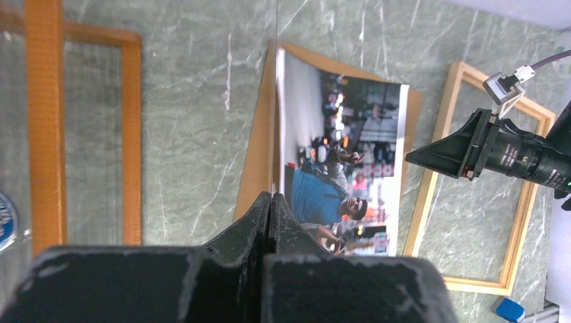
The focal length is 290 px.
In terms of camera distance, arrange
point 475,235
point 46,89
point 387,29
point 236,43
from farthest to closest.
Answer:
point 475,235 > point 387,29 > point 236,43 > point 46,89

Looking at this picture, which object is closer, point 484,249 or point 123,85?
point 123,85

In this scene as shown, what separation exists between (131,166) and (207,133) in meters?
0.104

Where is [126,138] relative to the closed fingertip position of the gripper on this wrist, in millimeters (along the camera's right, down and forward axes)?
(-184, -48, 198)

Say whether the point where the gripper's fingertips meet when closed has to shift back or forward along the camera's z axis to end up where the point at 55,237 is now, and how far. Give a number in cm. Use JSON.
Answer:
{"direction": "forward", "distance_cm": 6.6}

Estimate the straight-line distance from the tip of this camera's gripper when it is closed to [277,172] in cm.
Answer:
29.2

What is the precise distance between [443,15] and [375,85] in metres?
0.213

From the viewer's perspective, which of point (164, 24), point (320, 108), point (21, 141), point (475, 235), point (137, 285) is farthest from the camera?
point (475, 235)

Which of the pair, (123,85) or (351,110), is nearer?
(123,85)

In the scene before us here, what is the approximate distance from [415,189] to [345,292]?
1.899 feet

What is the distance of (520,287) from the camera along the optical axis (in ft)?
2.334

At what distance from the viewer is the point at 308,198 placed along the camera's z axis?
466 millimetres

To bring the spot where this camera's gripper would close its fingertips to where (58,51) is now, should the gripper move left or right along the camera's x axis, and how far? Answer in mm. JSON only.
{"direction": "left", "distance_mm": 159}

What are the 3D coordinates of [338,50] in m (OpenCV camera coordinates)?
(0.087, -0.183, 0.469)

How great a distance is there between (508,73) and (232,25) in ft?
1.984

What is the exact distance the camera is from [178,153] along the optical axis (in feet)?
1.287

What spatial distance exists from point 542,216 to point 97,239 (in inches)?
37.50

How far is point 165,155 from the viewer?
0.386 metres

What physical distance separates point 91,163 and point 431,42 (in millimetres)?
590

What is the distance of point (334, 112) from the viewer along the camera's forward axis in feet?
1.542

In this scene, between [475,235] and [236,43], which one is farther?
[475,235]

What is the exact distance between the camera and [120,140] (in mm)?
361

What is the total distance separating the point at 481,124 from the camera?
1.251 ft

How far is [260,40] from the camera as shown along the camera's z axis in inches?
16.56

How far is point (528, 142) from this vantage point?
37.9 centimetres

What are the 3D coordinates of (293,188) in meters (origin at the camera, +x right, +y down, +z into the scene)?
(0.014, 0.038, 0.453)

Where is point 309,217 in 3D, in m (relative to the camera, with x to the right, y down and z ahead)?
(0.040, 0.086, 0.469)
